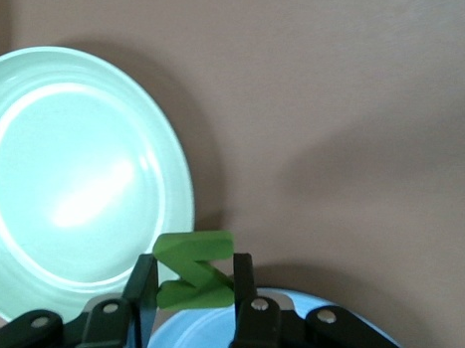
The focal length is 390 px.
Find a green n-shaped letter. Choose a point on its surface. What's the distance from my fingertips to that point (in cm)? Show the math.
Where the fingertips would meet: pixel (194, 272), depth ≈ 16.4 cm
Green n-shaped letter: pixel (203, 287), depth ≈ 15.4 cm
Ahead = object depth - fingertip depth = 15.4 - 16.4 = -1.0 cm
Right of the fingertips ≈ 0.4 cm
Down from the fingertips ≈ 0.3 cm
Total distance = sqrt(ahead^2 + right^2 + down^2) = sqrt((-1.0)^2 + 0.4^2 + 0.3^2) = 1.1 cm
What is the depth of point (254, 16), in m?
0.235
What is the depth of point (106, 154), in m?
0.263
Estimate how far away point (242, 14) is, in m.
0.237
